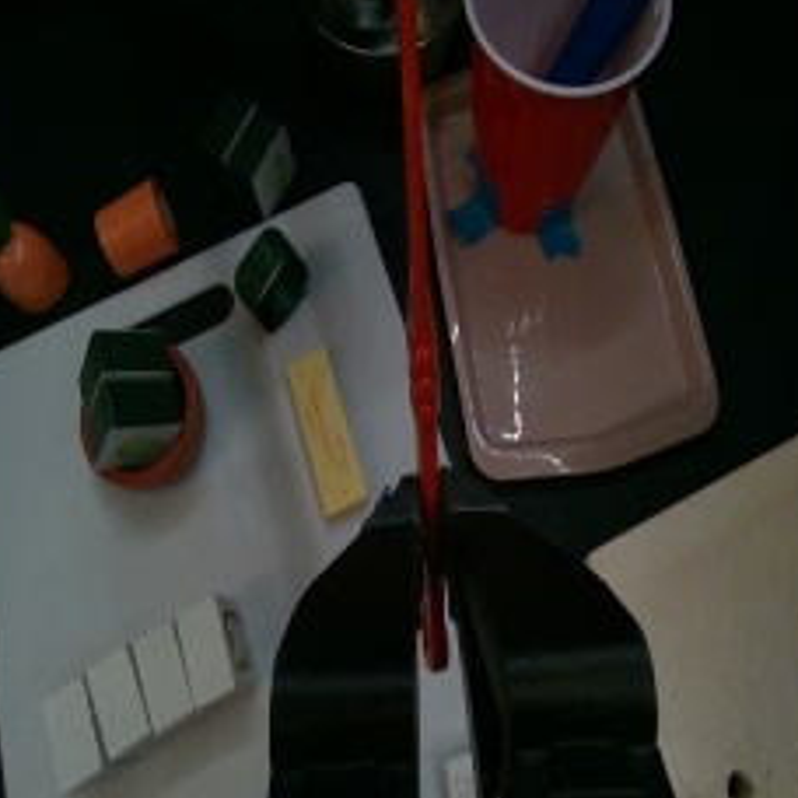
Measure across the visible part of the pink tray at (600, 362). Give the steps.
Real size ≈ 14.6 cm
Edges: (441, 288), (675, 247)
Apparent size = √((675 - 441)² + (288 - 247)²) = 238 px
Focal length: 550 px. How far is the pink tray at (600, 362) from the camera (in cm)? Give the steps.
Distance = focal length × real size / apparent size = 550 × 14.6 / 238 = 33.7 cm
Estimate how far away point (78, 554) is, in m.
0.319
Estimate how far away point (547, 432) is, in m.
0.322
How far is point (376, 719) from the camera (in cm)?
7.1
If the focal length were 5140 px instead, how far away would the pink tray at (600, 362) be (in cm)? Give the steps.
Distance = focal length × real size / apparent size = 5140 × 14.6 / 238 = 315.3 cm
